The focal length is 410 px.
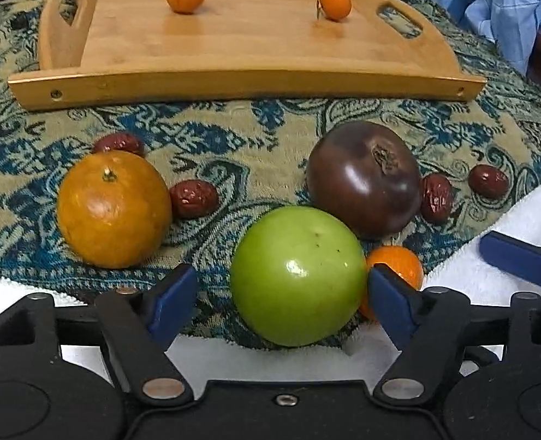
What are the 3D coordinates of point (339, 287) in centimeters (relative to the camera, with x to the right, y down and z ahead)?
(2.4, 2.4, 14.2)

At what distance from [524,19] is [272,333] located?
73.7cm

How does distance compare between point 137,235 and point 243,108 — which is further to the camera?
point 243,108

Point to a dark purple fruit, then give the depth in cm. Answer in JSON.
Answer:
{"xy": [364, 177], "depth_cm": 19.8}

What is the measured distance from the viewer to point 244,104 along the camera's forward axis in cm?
27.3

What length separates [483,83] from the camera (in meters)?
0.326

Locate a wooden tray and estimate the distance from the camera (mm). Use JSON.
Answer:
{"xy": [244, 46], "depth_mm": 315}

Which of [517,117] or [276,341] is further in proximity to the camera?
[517,117]

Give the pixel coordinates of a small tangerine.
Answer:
(400, 265)

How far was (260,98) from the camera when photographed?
0.279 metres

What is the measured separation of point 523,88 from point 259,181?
0.426 metres

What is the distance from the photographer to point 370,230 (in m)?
0.209

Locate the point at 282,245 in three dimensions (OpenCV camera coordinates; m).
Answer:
(0.004, 0.009, 0.143)

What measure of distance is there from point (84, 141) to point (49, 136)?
0.025m

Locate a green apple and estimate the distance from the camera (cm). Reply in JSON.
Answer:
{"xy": [297, 276], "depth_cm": 13.9}

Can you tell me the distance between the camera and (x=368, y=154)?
20.3 centimetres

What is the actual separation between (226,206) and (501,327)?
0.159m

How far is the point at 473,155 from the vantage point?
0.292 metres

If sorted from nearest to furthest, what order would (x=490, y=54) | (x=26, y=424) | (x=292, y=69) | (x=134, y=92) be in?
(x=26, y=424) → (x=134, y=92) → (x=292, y=69) → (x=490, y=54)

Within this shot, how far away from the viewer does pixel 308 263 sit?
140mm

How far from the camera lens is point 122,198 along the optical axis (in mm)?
161
